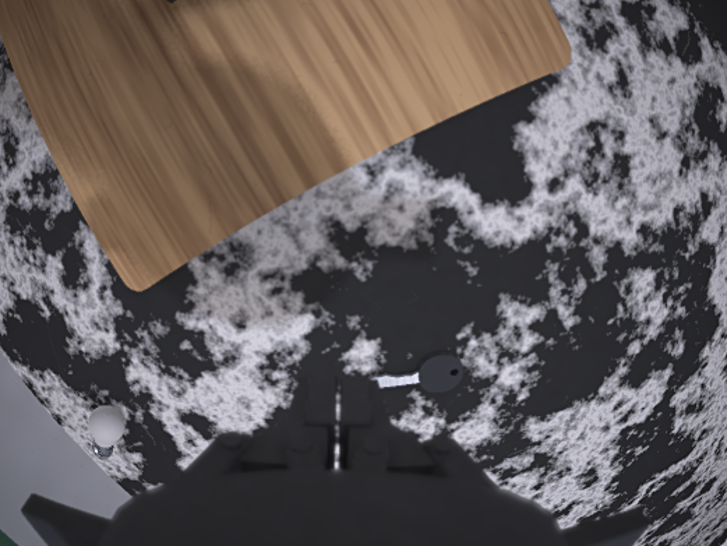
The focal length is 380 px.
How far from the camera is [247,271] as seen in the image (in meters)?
0.16

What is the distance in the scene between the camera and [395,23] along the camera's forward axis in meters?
0.12

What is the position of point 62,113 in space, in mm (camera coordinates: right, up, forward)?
(-135, 74, 126)

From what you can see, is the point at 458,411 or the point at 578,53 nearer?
the point at 578,53

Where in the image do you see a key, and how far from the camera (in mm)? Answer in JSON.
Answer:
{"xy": [429, 373], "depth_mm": 172}

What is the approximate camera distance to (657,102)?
0.430ft

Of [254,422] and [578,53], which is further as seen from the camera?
[254,422]

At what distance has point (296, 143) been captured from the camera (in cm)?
13.7

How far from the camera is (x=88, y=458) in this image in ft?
4.44

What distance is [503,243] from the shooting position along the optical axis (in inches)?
6.06

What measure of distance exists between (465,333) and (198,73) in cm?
15.7

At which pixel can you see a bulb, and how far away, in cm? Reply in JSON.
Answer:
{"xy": [105, 429], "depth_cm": 16.4}

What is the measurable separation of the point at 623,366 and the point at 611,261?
0.07 metres

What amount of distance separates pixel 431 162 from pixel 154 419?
0.645 feet

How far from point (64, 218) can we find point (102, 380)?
0.09m

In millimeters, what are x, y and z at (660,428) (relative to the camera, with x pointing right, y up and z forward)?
(214, -107, 201)

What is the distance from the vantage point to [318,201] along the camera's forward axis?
14.7cm

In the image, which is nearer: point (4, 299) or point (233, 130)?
point (233, 130)

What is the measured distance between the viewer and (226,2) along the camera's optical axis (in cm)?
11.6
